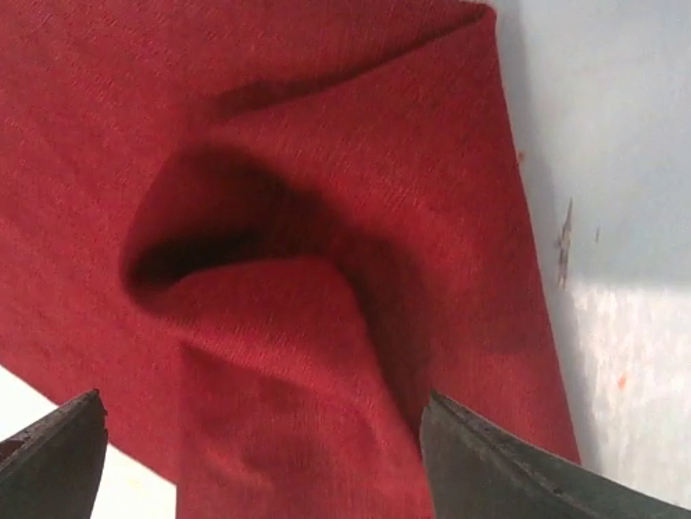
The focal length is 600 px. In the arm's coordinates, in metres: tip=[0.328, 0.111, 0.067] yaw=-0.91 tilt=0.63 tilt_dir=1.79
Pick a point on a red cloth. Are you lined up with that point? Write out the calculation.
Red cloth: at (183, 190)
Spot straight below the gripper: (299, 362)
Error right in the image ≈ -0.051 m
Error up in the image ≈ 0.030 m
Image right, in the arm's axes = (cos(yaw), sin(yaw)) = (cos(-0.91), sin(-0.91)) = (0.614, -0.790)
Image up, in the arm's axes = (-sin(yaw), cos(yaw)) = (0.790, 0.614)
Move = error right × image right + error up × image up = -0.051 × (0.614, -0.790) + 0.030 × (0.790, 0.614) = (-0.008, 0.059) m
New position = tip + move = (0.328, 0.111) + (-0.008, 0.059) = (0.320, 0.170) m
Length of the move = √((-0.008)² + 0.059²) = 0.060 m
Lined up (within 0.02 m)? 0.060 ≥ 0.02, so no
